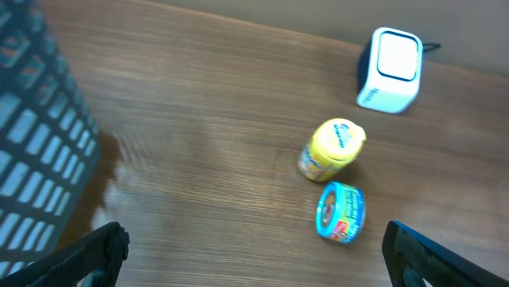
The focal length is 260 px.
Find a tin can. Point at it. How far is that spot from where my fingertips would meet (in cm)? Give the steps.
Where the fingertips would meet: at (252, 235), depth ≈ 9.5 cm
Tin can: at (342, 206), depth ≈ 30.5 cm
Ahead = object depth - fingertip depth = 30.5 - 9.5 = 21.0 cm
Right of the fingertips ≈ 10.5 cm
Down from the fingertips ≈ 4.1 cm
Distance = √(ahead² + right² + down²) = √(21.0² + 10.5² + 4.1²) = 23.8 cm
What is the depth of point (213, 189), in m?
0.368
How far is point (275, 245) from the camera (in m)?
0.345
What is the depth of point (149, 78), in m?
0.437
